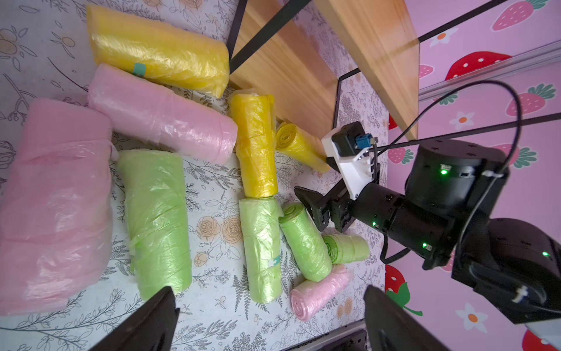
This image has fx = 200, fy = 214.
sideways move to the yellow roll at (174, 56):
10.5 centimetres left
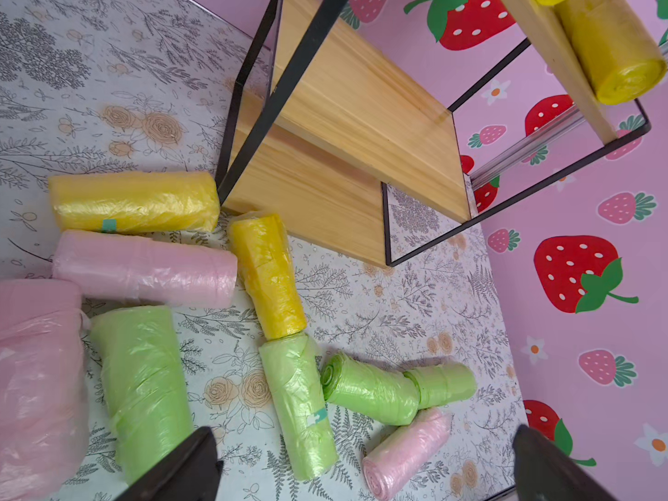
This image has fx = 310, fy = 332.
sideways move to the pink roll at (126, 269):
21.4 centimetres left
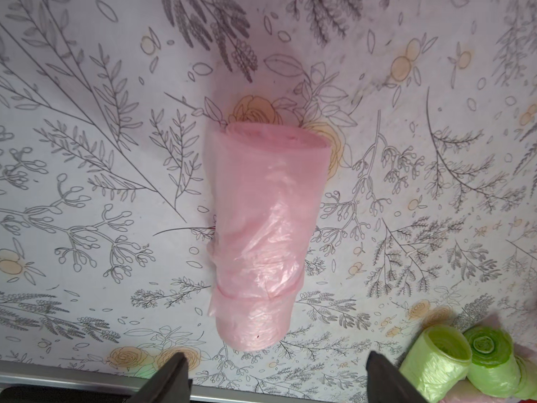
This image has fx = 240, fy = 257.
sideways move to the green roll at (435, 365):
17.3 centimetres right
